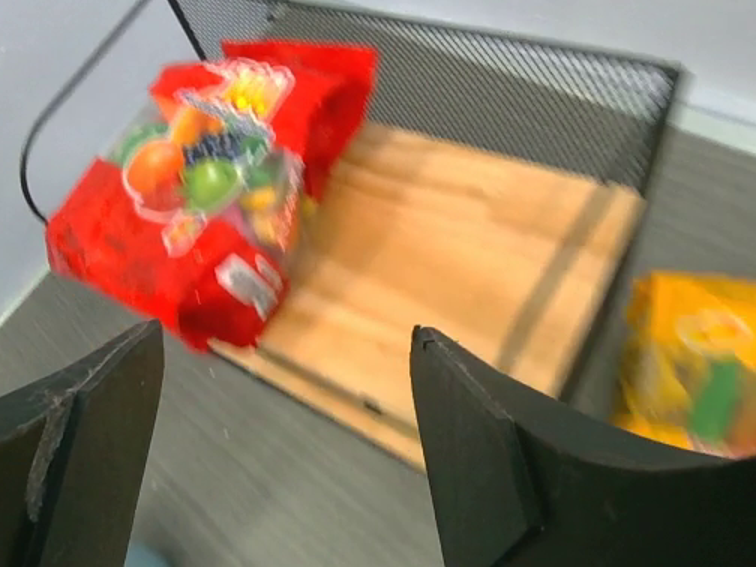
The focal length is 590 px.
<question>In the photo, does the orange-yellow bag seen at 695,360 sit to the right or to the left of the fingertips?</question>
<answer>Right.</answer>
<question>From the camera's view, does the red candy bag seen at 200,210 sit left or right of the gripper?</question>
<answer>Left.</answer>
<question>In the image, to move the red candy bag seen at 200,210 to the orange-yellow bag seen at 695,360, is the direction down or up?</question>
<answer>Down.</answer>
